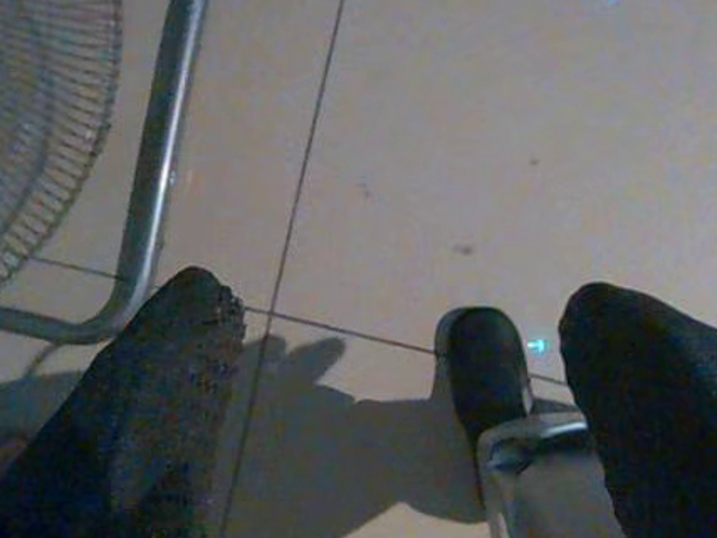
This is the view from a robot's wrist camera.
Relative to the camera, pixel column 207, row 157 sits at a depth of 66.2cm.
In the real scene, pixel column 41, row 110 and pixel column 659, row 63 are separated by 51.5cm, point to point.
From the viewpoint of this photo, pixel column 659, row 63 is 61.0cm away.
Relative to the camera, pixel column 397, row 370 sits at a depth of 63.9cm.
